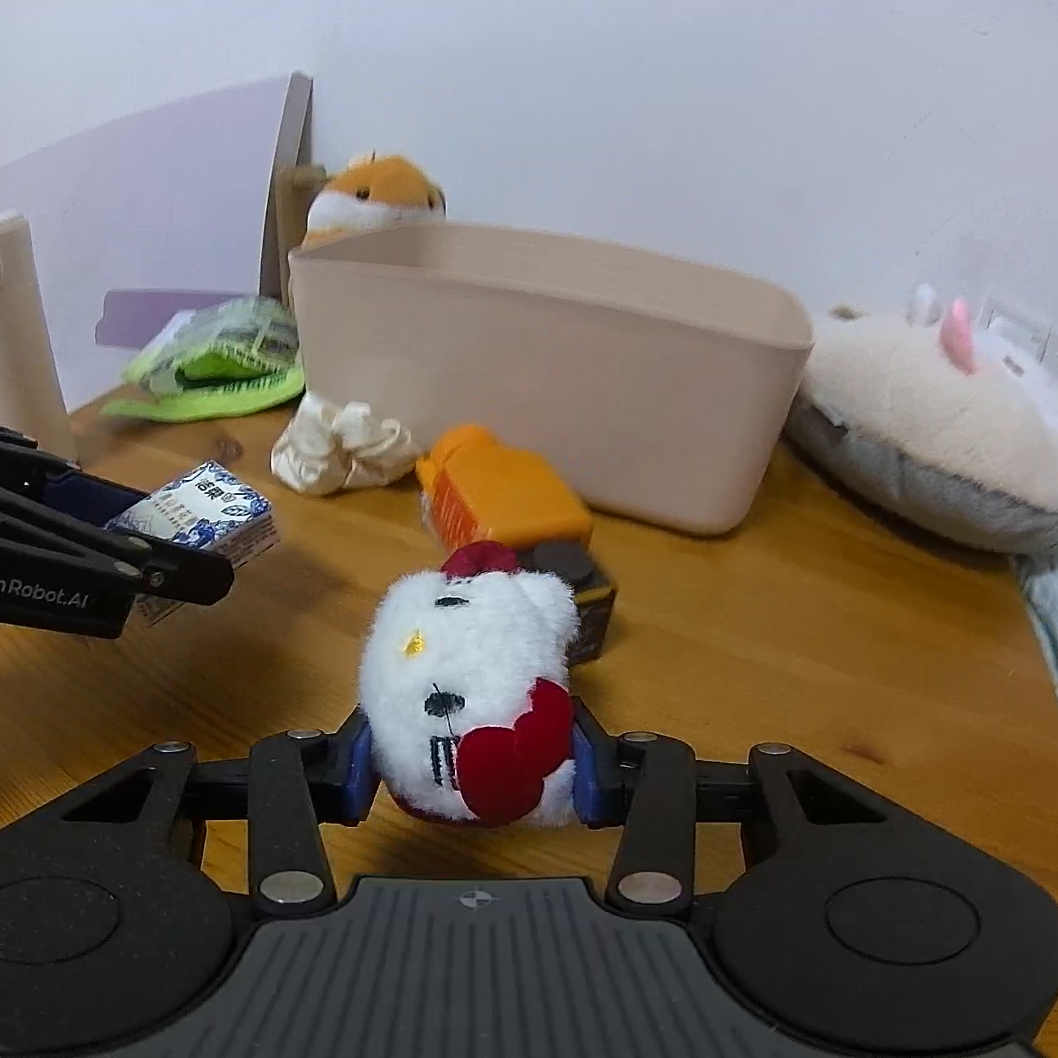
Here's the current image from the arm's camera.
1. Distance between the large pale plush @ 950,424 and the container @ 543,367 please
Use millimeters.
243
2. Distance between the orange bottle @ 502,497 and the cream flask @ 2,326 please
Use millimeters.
304
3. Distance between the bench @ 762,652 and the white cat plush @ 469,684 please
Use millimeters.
192
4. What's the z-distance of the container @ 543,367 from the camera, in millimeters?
276
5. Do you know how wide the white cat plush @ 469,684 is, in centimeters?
4.3
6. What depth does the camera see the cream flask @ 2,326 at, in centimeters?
24.9
